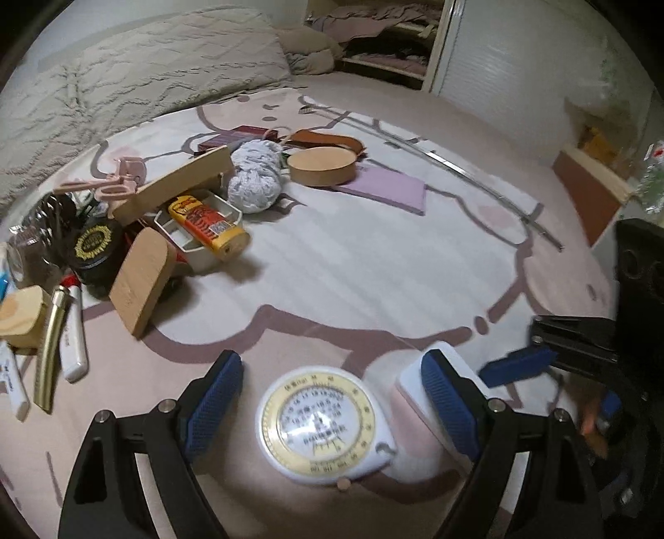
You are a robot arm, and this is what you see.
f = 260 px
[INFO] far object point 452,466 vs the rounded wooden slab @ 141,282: the rounded wooden slab @ 141,282
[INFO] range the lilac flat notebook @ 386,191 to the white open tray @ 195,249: 17.4 cm
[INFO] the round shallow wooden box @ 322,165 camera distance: 21.3 cm
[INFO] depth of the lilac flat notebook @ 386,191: 22.5 cm
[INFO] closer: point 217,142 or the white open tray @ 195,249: the white open tray @ 195,249
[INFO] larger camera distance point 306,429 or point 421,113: point 421,113
